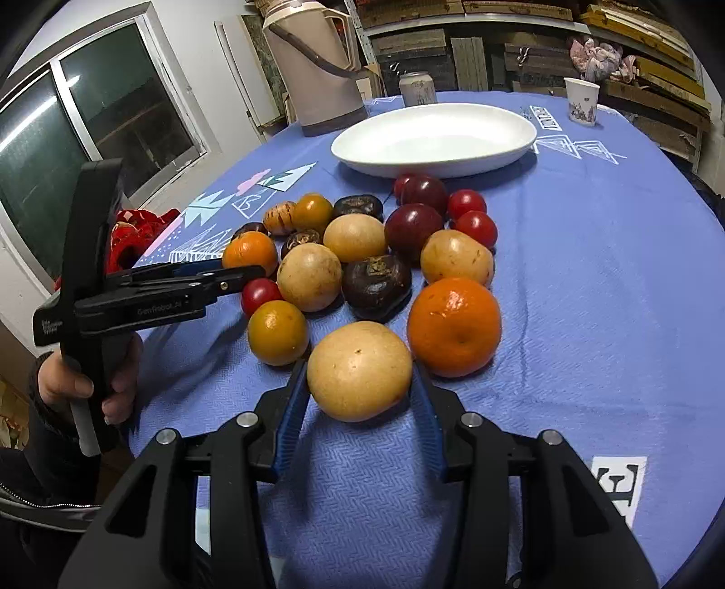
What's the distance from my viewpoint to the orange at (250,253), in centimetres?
about 19.9cm

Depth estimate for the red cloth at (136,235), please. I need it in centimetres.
about 56.3cm

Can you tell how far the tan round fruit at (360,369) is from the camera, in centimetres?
about 10.1cm

